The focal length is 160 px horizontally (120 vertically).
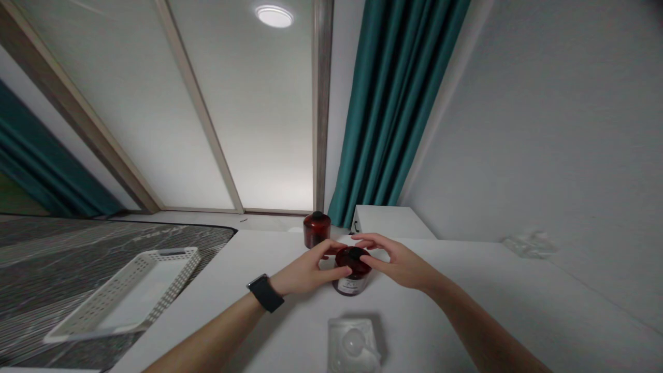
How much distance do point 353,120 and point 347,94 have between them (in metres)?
0.23

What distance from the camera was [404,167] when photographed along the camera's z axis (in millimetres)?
1055

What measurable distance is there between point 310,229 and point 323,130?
882 millimetres

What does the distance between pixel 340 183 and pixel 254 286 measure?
982 millimetres

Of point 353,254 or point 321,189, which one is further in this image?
point 321,189

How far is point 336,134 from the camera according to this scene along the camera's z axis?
105.4cm

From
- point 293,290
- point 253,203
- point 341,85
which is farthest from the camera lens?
point 253,203

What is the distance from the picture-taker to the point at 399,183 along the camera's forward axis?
114.5cm

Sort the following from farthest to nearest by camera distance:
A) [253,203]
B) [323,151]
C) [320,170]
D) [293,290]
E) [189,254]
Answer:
1. [253,203]
2. [320,170]
3. [323,151]
4. [189,254]
5. [293,290]

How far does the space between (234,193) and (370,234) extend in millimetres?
1685

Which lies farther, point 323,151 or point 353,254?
point 323,151

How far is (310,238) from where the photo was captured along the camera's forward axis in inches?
17.26

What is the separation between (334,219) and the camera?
146.1 centimetres

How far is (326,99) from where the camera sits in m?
0.93

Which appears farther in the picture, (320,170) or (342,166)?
(320,170)

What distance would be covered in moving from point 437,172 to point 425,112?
0.50 metres

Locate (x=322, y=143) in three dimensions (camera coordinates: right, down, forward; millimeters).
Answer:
(-56, -409, 1105)

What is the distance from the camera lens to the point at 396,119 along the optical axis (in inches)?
34.67

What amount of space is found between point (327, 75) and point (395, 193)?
1035 mm

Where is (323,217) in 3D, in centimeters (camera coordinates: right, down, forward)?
(-1.9, 10.0, 42.0)

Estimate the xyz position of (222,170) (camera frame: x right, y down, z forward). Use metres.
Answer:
(-0.960, -0.215, 1.445)

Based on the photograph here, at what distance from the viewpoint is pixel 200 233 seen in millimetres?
768

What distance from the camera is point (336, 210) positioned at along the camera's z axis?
136.3 cm
